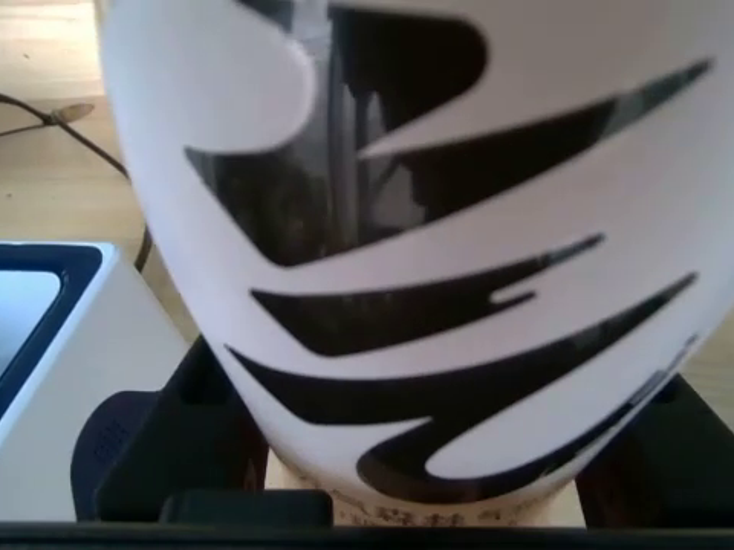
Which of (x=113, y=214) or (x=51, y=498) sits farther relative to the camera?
(x=113, y=214)

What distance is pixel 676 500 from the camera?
0.068 meters

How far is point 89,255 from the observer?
0.535 feet

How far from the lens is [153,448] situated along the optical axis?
3.05 inches

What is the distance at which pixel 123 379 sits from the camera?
0.165 metres

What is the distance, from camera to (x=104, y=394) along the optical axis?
0.518 feet

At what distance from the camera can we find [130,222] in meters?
0.284

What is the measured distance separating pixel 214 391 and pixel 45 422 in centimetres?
8.0

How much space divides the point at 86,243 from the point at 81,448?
0.065 m

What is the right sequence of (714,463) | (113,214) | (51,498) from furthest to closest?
1. (113,214)
2. (51,498)
3. (714,463)

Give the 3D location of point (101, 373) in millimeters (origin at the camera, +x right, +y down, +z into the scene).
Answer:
(-83, 31, 157)

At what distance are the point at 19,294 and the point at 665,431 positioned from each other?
19.3 cm

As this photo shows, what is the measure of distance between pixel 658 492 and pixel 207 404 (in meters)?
0.071

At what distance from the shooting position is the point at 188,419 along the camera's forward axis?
0.271ft

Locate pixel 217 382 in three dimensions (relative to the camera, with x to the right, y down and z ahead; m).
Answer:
(-0.027, 0.020, 0.091)

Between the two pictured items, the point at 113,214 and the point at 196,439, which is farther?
the point at 113,214

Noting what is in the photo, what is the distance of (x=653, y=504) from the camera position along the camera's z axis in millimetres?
70

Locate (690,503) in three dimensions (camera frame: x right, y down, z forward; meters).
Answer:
(0.044, 0.031, 0.067)

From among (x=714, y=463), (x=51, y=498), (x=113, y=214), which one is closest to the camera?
(x=714, y=463)

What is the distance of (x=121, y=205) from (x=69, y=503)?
7.74 inches

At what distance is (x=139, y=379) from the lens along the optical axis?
172mm

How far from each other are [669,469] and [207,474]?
0.068 metres
